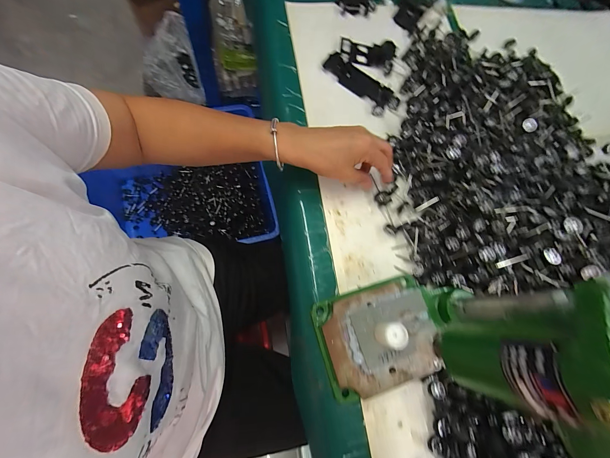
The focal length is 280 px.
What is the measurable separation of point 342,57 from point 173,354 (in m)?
0.501

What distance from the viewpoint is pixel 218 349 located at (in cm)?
41.8

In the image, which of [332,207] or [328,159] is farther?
[332,207]

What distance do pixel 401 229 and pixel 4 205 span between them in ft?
1.274

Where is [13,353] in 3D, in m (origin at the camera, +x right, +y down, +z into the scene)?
(-0.166, 0.071, 0.157)

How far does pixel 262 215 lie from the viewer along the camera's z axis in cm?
111.5

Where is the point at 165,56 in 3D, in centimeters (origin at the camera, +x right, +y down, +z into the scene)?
(-54.1, -66.7, 106.6)

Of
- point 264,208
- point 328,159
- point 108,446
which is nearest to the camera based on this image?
point 108,446

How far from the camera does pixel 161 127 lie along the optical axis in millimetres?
323

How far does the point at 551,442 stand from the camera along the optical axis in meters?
0.293

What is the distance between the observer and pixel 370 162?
34.4 centimetres

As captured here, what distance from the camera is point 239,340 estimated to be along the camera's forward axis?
1.971 ft

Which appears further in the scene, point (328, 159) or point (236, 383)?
point (236, 383)

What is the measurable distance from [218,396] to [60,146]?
1.279 ft

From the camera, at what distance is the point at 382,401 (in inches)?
13.05

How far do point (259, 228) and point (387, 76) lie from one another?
2.548ft

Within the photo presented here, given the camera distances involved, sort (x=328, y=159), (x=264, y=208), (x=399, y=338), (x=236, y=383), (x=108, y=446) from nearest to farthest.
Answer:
(x=108, y=446) → (x=399, y=338) → (x=328, y=159) → (x=236, y=383) → (x=264, y=208)

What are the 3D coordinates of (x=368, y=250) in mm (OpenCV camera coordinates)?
(89, 29, 383)

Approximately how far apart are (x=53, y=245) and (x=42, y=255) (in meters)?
0.011

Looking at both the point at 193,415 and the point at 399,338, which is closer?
the point at 399,338

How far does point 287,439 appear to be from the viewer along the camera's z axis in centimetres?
49.0

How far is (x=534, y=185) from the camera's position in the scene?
0.408 m

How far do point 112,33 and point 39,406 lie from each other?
1.769 meters
